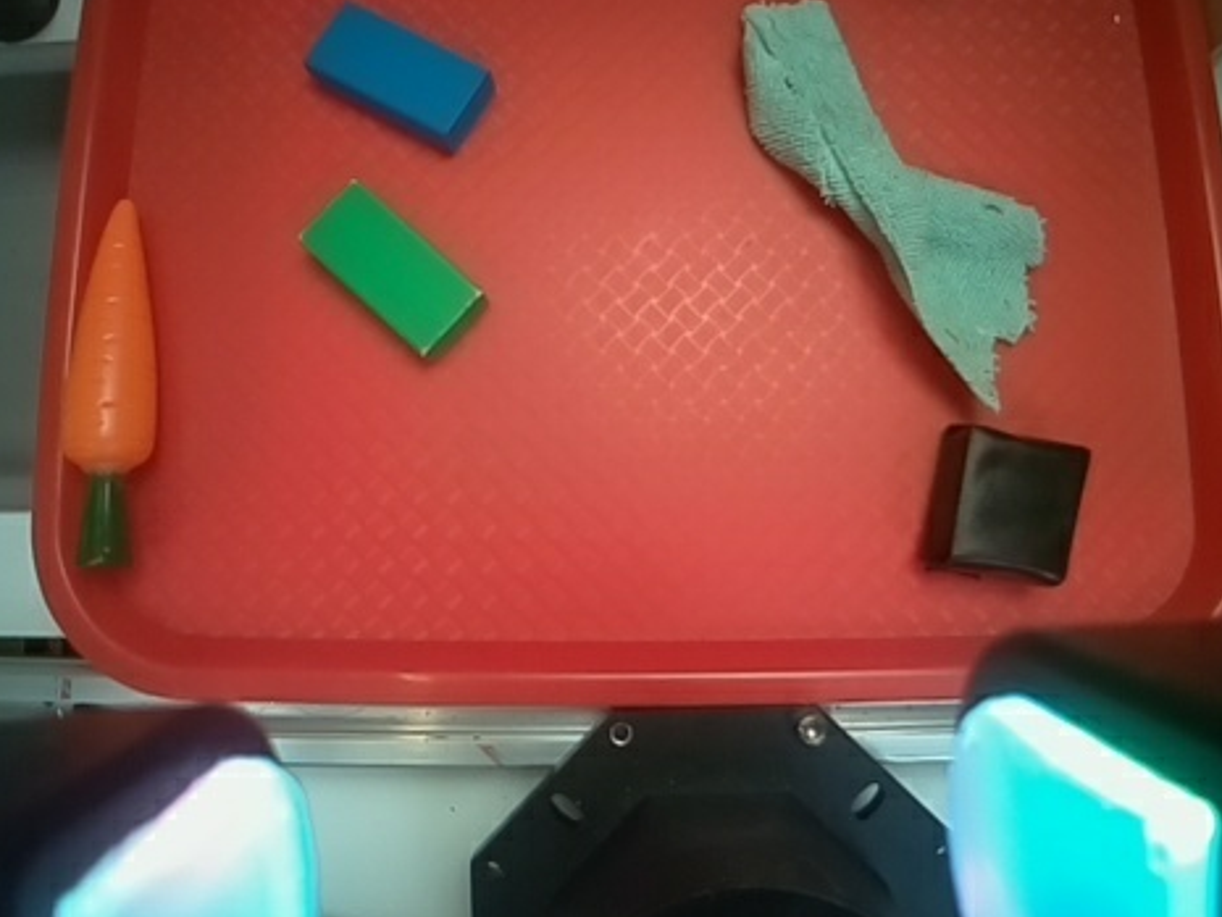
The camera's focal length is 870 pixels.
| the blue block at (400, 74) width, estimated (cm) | 3.2 |
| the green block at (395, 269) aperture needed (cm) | 3.0 |
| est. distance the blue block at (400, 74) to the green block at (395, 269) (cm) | 7.0 |
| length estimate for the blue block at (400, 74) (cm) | 6.4 |
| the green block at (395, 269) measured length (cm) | 6.2 |
